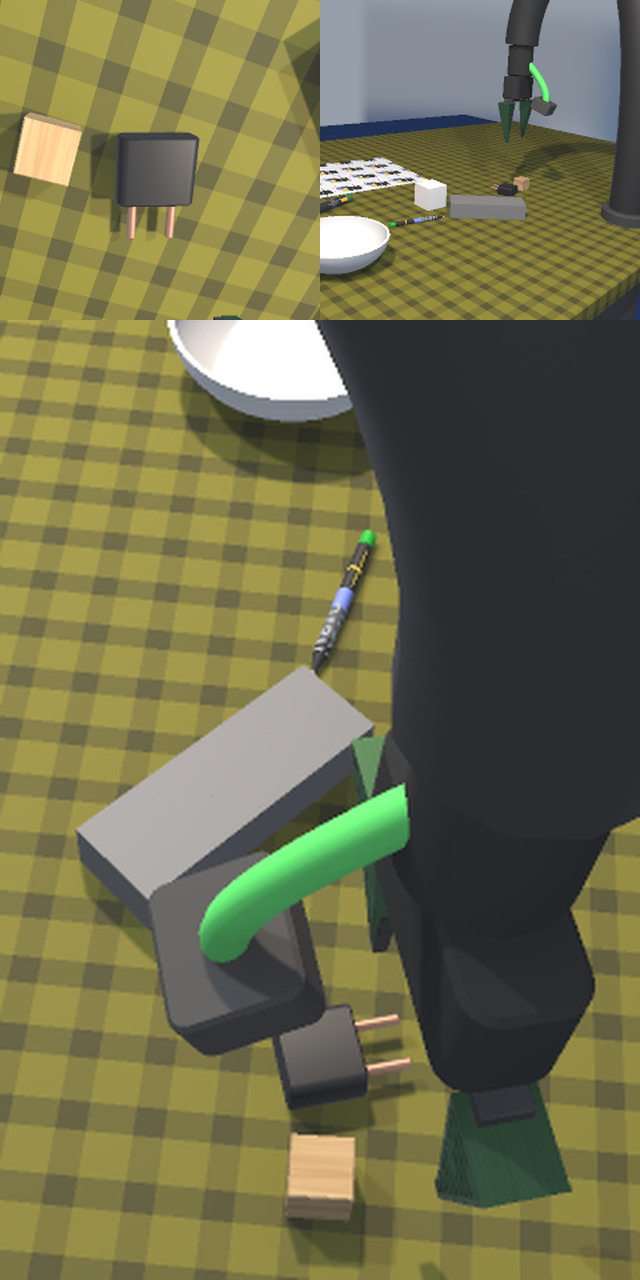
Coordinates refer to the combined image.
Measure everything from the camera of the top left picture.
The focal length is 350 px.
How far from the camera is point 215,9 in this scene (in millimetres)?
169

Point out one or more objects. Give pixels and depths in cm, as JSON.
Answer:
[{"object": "cube", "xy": [46, 149], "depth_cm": 13.9}, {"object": "charger", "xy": [156, 173], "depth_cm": 15.8}]

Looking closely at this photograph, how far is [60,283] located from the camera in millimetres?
177

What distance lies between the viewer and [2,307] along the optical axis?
0.561ft

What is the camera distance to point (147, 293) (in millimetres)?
191
